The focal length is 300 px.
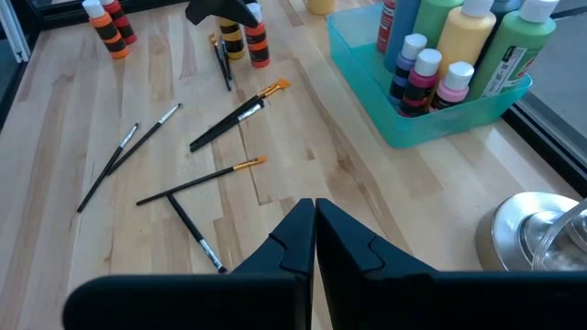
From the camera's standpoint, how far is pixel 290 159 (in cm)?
39.4

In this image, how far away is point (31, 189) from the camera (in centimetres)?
39.4

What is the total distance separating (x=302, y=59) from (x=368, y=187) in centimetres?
27.5

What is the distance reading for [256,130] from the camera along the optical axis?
429 millimetres

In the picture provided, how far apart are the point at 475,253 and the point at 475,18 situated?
250 millimetres

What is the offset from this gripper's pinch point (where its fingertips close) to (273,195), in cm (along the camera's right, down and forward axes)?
(-3.1, 2.0, 25.6)

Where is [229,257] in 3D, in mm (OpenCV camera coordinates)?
(-66, 101, 323)

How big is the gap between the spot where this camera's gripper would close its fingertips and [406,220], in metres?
0.260

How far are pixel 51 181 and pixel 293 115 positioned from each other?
34.4 centimetres

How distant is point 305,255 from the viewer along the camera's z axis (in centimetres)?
6.5

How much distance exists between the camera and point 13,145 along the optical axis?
1.453 feet

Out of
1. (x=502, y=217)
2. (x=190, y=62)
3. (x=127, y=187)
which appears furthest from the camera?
(x=190, y=62)

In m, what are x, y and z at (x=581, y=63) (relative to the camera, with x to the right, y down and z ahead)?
(1.613, -0.555, 1.633)

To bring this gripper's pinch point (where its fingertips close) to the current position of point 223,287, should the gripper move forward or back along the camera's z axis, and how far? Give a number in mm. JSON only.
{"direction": "back", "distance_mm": 75}

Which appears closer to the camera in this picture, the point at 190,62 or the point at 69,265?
the point at 69,265

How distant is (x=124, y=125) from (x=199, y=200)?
0.197 meters

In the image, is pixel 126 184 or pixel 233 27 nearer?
pixel 126 184

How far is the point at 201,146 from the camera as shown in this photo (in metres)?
0.417

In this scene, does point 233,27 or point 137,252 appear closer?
point 137,252

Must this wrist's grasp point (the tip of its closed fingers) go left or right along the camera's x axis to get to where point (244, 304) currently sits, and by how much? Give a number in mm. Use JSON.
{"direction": "left", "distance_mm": 16}

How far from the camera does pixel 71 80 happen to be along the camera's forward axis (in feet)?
1.738

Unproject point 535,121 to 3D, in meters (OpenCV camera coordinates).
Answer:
(0.319, -0.056, 0.384)

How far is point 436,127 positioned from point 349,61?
6.32 inches

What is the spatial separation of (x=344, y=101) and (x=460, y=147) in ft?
0.567

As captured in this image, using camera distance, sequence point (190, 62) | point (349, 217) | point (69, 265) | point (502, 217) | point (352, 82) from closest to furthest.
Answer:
point (349, 217) < point (502, 217) < point (69, 265) < point (352, 82) < point (190, 62)

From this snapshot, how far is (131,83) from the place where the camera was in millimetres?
512

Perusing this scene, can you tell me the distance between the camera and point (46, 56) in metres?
0.579
